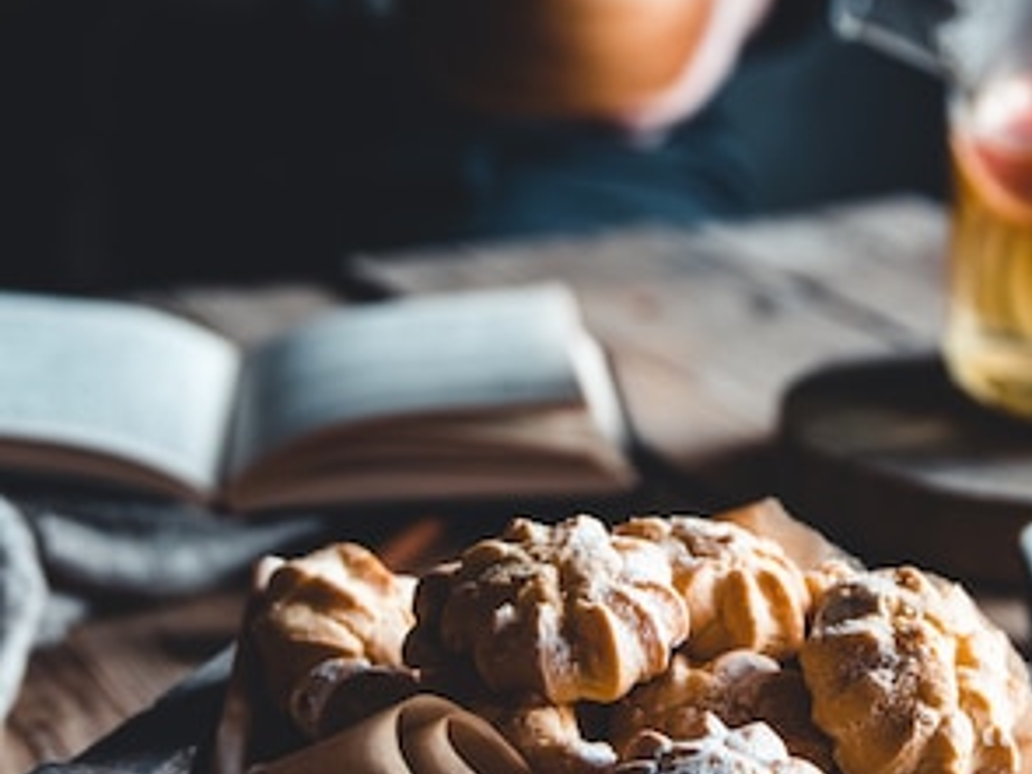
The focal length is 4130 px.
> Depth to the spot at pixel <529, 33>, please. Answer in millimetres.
Roughly 1610 mm.
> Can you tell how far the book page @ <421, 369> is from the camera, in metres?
1.366 m, roughly.
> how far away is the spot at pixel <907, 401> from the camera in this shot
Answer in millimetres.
It's 1388 mm away.
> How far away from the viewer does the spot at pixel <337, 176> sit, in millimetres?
Maybe 1862 mm.
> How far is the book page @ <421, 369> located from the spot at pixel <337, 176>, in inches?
They're about 20.0 in apart.
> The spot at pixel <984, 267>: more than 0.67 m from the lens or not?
yes
